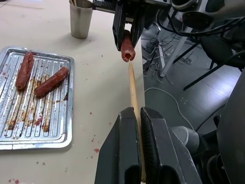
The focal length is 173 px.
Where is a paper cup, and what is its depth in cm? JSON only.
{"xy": [81, 19], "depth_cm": 43.1}
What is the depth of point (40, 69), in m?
0.341
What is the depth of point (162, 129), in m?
0.072
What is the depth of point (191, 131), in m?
0.464
